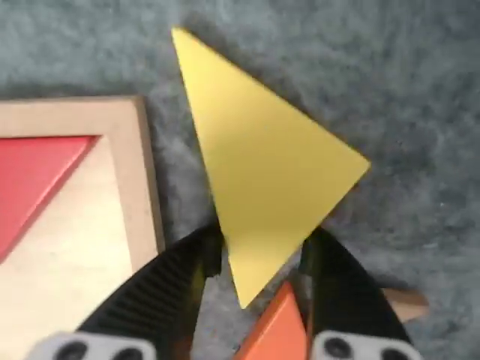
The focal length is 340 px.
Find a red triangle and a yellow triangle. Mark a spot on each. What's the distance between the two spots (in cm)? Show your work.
Red triangle: at (37, 165), depth ≈ 9.9 cm
Yellow triangle: at (280, 172), depth ≈ 10.0 cm
Difference across the image ≈ 7.1 cm
Depth difference = 10.0 - 9.9 = 0.1 cm
Distance = sqrt(difference across the image^2 + depth difference^2) = sqrt(7.1^2 + 0.1^2) = 7.1 cm
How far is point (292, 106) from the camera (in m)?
0.094
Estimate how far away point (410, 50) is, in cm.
9.5
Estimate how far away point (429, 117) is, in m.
0.101
